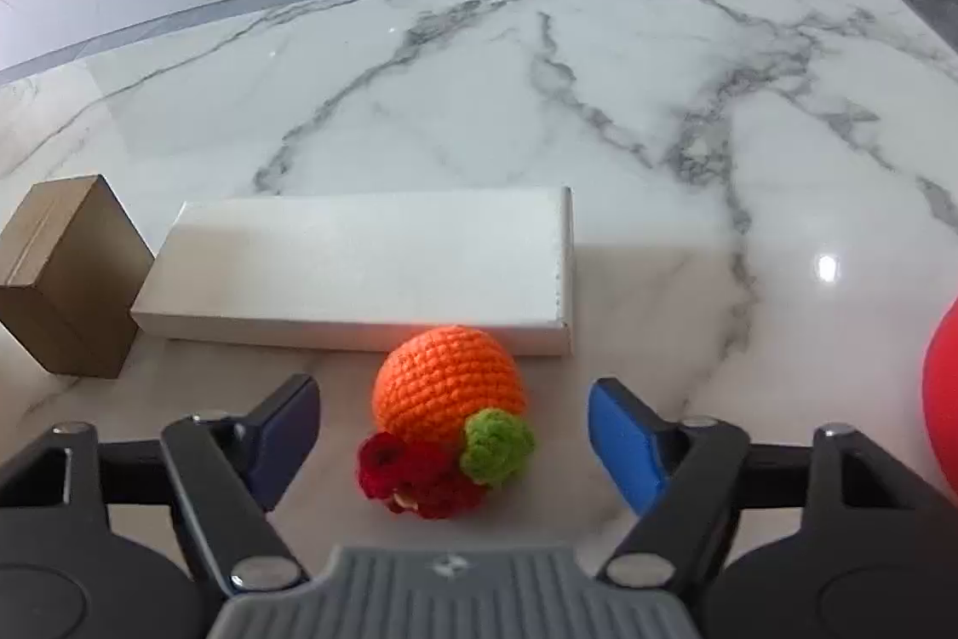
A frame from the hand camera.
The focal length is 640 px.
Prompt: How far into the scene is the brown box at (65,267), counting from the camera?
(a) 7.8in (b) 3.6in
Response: a

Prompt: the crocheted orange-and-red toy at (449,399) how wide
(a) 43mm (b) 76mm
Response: a

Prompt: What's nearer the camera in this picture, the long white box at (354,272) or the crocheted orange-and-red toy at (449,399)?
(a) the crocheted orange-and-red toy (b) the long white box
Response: a

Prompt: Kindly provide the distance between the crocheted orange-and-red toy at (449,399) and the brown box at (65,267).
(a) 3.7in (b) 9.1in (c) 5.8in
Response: c

